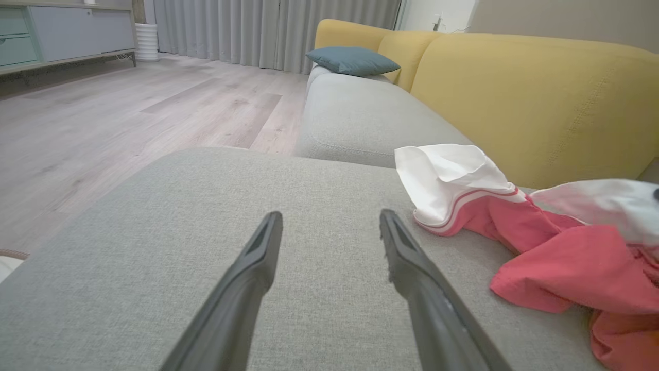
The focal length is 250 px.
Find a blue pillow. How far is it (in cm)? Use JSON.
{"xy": [352, 58], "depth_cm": 156.7}
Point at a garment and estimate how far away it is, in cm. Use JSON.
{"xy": [515, 227], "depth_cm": 25.8}
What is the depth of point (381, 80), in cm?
165.2
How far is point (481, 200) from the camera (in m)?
0.276
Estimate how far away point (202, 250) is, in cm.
24.0
